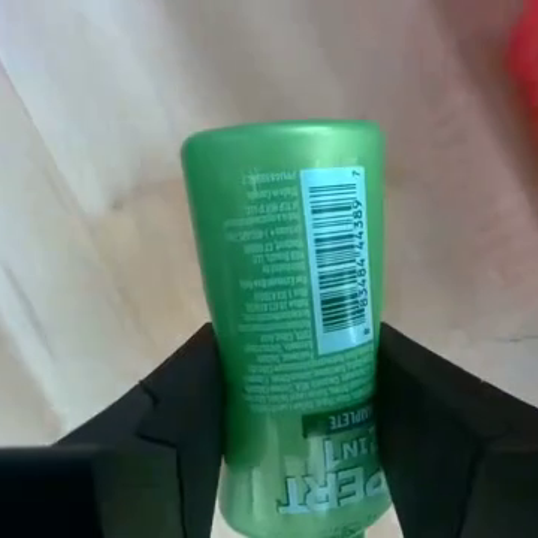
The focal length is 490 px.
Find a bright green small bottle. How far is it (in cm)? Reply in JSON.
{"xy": [283, 238], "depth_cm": 8.1}
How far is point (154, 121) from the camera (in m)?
0.16
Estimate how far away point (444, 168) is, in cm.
15.6
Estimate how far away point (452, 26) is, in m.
0.15
